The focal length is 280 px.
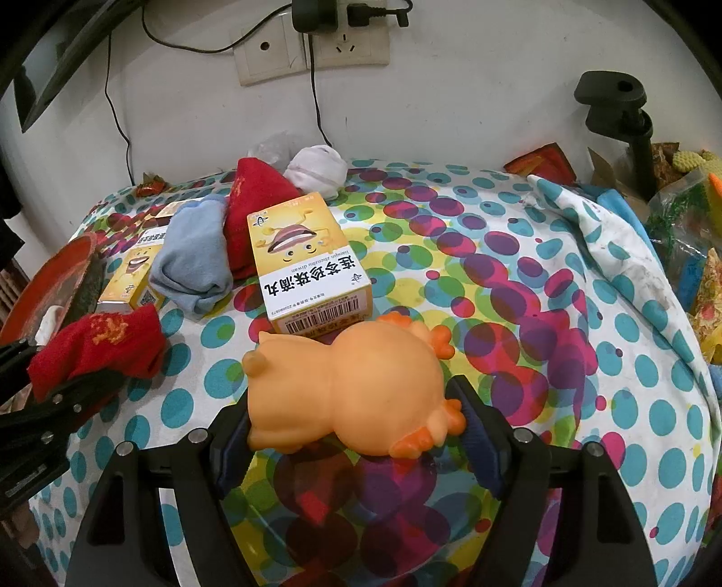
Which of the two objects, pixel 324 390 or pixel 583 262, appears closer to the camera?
pixel 324 390

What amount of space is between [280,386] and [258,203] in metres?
0.139

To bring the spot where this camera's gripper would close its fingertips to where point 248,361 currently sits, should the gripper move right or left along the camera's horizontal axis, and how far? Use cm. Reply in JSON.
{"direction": "left", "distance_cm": 3.6}

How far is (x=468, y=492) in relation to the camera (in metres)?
0.089

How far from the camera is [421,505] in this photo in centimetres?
8.9

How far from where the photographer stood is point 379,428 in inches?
3.11

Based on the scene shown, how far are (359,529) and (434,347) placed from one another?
0.262ft

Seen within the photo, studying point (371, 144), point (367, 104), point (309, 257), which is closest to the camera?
point (309, 257)

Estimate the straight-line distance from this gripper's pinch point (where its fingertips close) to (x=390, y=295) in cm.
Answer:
5.4

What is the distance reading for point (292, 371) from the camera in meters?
0.087

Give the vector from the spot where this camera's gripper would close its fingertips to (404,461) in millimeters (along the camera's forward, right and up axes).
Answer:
(-28, 18, -28)

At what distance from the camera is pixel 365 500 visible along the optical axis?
93 mm

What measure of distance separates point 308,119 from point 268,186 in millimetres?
145

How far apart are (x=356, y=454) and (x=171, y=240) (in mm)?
168

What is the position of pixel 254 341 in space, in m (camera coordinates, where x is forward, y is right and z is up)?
(0.146, -0.058, -0.019)

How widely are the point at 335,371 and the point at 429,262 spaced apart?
11.1cm

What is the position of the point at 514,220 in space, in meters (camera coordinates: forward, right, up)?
(0.197, 0.128, 0.071)

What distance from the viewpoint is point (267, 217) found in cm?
15.6

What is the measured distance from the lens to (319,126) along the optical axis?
0.261 metres

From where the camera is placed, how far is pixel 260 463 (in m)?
0.104

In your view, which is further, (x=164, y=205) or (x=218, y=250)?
(x=164, y=205)

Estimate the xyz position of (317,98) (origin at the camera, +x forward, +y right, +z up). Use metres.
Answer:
(0.235, -0.045, 0.223)

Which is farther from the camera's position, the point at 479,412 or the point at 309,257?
the point at 309,257

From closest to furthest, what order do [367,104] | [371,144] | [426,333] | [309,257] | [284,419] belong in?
1. [284,419]
2. [426,333]
3. [309,257]
4. [367,104]
5. [371,144]

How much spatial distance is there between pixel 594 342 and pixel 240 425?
0.186 metres

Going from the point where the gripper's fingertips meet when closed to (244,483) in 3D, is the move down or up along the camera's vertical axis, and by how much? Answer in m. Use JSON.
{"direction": "down", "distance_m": 0.042}

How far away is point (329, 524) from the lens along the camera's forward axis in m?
0.087
